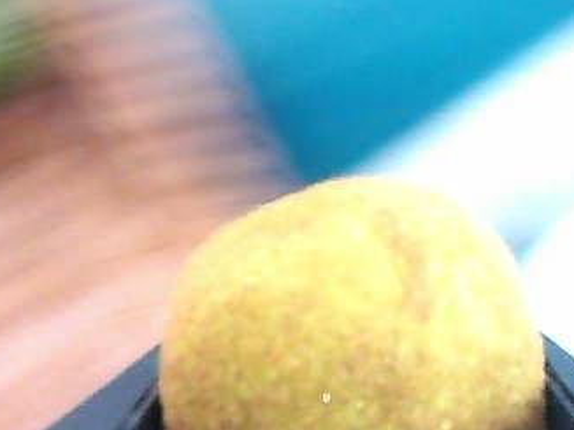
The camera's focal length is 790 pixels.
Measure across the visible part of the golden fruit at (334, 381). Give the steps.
Actual size: about 4.7 cm
Edges: (160, 381), (545, 381)
Size in the image = 545 - 160 = 385 px
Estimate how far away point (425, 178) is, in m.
0.323
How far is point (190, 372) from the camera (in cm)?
9.3
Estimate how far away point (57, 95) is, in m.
0.286
